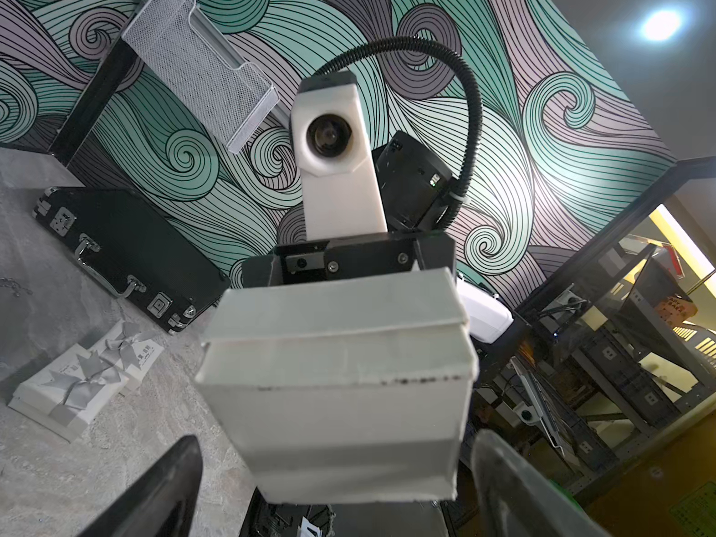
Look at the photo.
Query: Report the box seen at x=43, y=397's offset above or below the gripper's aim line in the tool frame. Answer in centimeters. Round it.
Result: 16 down
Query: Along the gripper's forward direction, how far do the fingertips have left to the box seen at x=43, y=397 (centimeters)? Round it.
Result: 16
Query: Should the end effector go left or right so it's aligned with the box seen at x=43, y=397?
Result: left
